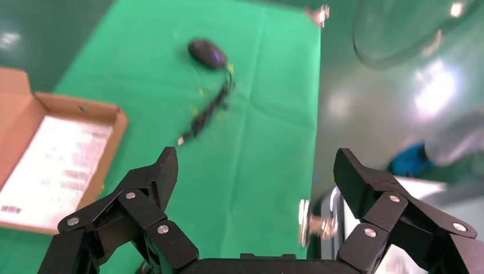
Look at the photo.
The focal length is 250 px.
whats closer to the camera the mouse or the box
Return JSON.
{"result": "box"}
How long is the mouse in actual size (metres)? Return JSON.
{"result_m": 0.103}
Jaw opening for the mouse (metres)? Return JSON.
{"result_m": 0.057}
